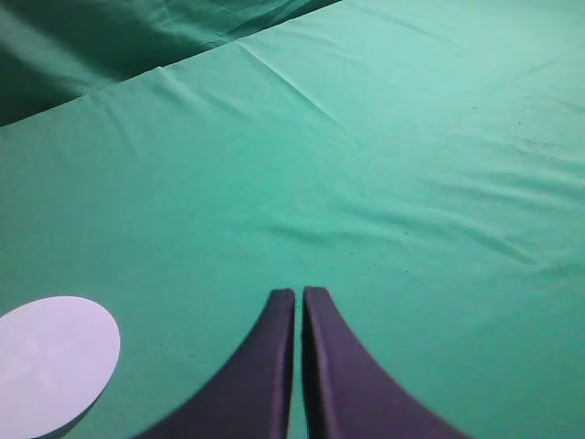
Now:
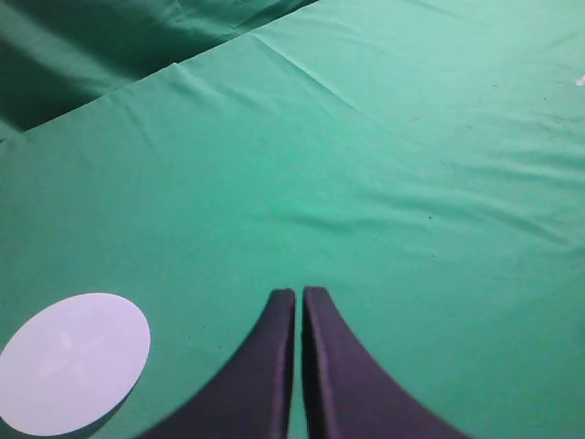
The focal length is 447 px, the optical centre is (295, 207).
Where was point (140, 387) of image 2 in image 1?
[108, 394]
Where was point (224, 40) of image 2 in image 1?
[210, 47]
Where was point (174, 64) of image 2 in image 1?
[158, 68]
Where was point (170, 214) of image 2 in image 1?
[147, 219]
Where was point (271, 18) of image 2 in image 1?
[257, 29]
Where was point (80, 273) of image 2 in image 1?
[51, 276]
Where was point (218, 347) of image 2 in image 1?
[190, 356]
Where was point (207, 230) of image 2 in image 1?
[185, 237]
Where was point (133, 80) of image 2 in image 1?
[116, 81]
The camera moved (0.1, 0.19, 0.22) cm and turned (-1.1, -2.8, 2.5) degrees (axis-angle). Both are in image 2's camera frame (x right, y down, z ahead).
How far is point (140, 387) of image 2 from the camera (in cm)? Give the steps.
Match in image 1: (108, 394)
Lens distortion: small
Corrected for the turn = (108, 394) rotated by (1.1, 2.8, -2.5) degrees = (142, 388)
Shift in x = 142 − 140 = 2 px, too small to triangulate
Depth ≈ 31.5 cm
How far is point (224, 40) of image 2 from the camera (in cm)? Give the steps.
Match in image 1: (210, 47)
Lens distortion: small
Corrected for the turn = (210, 47) rotated by (1.1, 2.8, -2.5) degrees = (225, 42)
Shift in y = 42 − 40 = 2 px, too small to triangulate
Depth ≈ 62.6 cm
